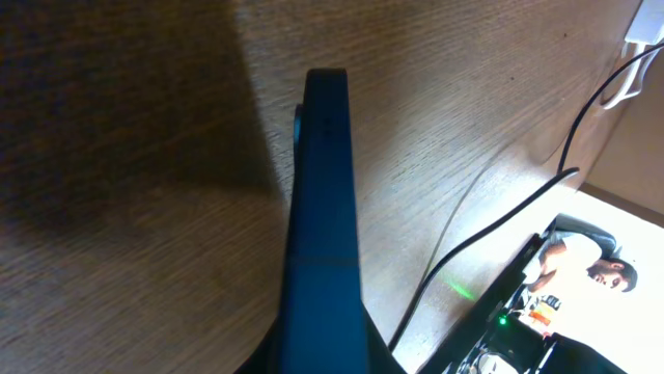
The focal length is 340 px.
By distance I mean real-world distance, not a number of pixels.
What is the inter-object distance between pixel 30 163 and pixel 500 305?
1.797ft

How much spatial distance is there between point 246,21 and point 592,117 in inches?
20.52

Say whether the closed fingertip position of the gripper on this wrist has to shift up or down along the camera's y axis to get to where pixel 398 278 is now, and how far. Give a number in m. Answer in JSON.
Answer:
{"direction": "down", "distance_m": 0.022}

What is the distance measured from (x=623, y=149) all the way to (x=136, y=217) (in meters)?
0.938

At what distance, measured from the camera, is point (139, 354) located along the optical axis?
94 mm

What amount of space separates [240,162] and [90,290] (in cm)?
4.5

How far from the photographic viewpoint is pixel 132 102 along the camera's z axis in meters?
0.064

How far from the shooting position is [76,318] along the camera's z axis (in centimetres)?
7.6

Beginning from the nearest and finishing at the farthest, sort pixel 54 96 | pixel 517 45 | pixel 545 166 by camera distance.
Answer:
1. pixel 54 96
2. pixel 517 45
3. pixel 545 166

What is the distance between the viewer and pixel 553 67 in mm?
228

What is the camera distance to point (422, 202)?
180 mm

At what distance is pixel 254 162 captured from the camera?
91mm

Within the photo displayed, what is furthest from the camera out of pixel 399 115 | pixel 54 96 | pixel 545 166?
pixel 545 166

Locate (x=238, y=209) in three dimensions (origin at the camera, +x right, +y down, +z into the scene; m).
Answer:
(-0.027, 0.006, 0.095)

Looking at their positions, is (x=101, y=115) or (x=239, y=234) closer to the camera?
(x=101, y=115)

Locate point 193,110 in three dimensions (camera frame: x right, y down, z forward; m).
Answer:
(-0.030, -0.017, 0.073)

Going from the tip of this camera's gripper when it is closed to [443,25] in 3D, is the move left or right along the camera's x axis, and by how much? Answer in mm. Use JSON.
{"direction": "right", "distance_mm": 41}

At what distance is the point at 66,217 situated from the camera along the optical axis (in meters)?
0.066

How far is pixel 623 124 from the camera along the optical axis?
0.704 metres

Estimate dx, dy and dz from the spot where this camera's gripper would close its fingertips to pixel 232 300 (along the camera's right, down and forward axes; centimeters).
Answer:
(-3.2, 0.4, 1.5)

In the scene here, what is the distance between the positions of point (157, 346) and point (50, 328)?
0.030m

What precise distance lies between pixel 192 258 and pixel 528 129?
25.6 centimetres

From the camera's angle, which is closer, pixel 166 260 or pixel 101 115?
pixel 101 115

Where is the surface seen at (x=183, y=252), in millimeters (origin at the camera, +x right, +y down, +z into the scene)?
(-39, 17, 88)

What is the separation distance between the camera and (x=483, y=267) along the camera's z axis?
0.391 meters

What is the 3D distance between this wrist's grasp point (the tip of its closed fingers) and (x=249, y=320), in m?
0.042

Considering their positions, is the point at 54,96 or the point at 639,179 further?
the point at 639,179
